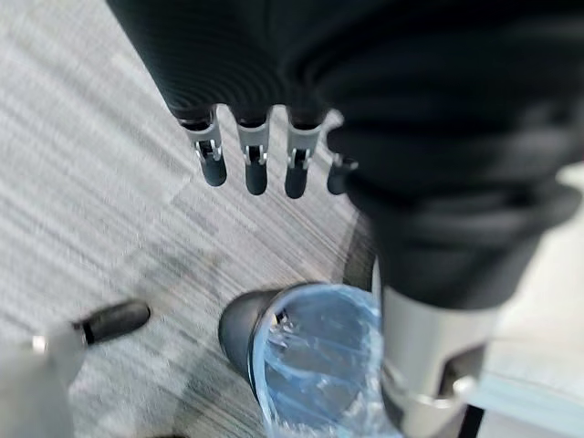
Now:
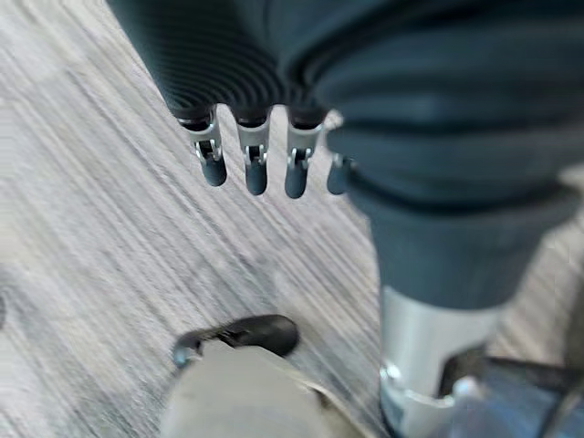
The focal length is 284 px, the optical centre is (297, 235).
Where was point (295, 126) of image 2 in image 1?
on the gripper
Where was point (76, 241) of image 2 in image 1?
out of view
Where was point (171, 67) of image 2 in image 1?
on the gripper
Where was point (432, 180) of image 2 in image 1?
on the gripper
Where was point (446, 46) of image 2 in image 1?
on the gripper
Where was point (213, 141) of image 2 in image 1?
on the gripper
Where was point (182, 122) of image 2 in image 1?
on the gripper
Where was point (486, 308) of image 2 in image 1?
on the gripper
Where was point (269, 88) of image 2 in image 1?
on the gripper
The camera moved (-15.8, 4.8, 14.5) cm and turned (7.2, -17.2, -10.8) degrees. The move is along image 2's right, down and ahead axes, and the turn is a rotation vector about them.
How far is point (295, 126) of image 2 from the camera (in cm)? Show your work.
Match in image 1: it moves with the camera, so can't triangulate
Estimated depth ≈ 11.8 cm
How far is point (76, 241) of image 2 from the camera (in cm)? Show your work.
Match in image 1: out of view, so can't triangulate
Estimated depth ≈ 43.7 cm
